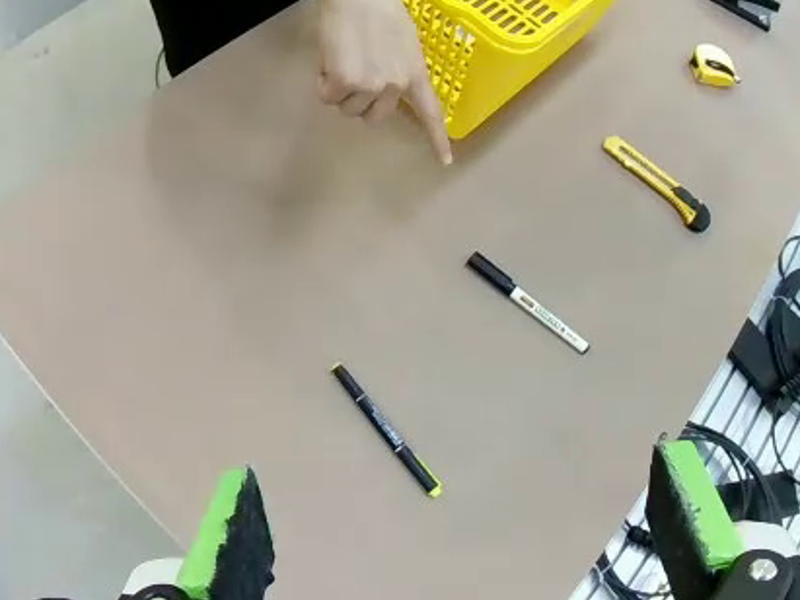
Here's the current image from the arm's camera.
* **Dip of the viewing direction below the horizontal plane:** 64°
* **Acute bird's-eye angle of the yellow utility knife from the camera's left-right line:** 45°
